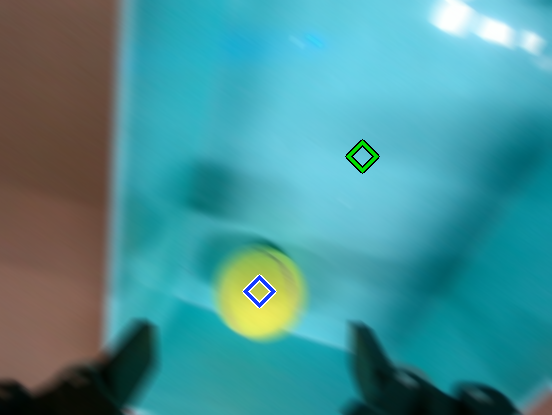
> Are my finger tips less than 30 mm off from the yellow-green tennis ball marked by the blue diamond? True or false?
False.
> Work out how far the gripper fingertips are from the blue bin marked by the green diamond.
131 mm.
